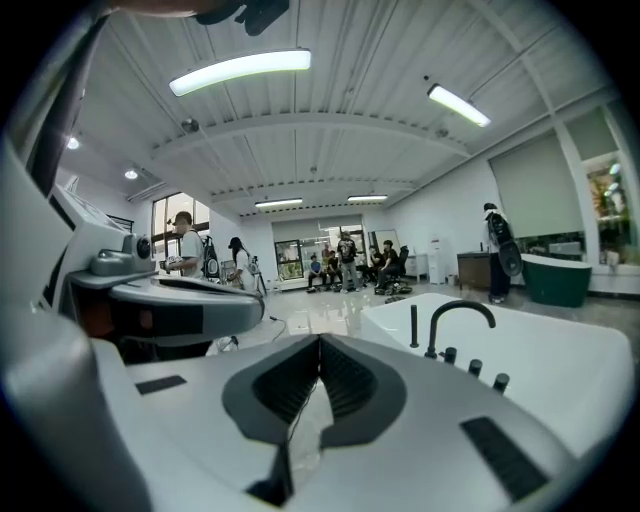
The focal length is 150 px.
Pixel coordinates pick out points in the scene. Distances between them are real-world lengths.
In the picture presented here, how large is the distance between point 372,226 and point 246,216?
14.726 feet

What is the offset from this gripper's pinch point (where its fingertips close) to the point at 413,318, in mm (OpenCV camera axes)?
(409, 205, 464)

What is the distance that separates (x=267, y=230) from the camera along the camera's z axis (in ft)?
16.18

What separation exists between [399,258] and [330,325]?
8.743 ft

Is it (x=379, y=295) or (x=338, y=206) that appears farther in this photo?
(x=338, y=206)

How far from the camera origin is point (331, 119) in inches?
59.36

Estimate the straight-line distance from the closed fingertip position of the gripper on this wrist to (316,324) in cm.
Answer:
242.3

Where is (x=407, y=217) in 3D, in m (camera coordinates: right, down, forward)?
(2.856, -1.369, 4.489)

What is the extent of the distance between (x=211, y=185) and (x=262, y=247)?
2.59 m

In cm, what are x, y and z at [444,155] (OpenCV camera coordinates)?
(268.7, -225.2, 234.6)

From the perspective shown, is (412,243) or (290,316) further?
(412,243)

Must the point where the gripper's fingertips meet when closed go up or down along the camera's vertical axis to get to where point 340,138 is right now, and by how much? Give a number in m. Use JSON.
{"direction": "up", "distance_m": 1.988}

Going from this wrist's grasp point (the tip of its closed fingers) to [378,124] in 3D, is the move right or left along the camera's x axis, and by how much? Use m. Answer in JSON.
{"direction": "right", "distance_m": 0.801}

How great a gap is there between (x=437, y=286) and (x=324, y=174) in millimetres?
3701

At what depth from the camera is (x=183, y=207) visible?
4822mm

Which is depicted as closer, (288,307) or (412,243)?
(288,307)

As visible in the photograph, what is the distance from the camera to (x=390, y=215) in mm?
5335

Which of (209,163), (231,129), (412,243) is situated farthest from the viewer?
(412,243)

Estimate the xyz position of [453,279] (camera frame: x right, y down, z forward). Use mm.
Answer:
(3044, 471, 2796)

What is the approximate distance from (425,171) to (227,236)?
638.2 centimetres

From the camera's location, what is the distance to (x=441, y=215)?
3.24 metres

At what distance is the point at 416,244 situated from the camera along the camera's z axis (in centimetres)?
428.2

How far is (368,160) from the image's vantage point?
2.71 meters

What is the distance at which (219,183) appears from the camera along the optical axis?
8.737 ft

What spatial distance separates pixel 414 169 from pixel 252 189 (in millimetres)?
3971

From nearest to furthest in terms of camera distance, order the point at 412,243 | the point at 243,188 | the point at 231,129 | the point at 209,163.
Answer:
1. the point at 231,129
2. the point at 209,163
3. the point at 243,188
4. the point at 412,243

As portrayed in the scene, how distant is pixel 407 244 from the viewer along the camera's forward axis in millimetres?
4709
